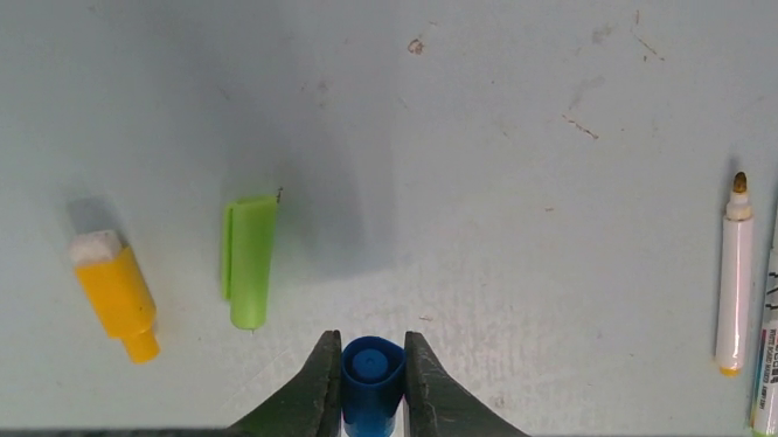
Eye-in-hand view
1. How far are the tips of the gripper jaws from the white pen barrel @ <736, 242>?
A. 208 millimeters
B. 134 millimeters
B
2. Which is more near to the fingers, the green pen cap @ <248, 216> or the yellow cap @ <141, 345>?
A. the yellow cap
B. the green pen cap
B
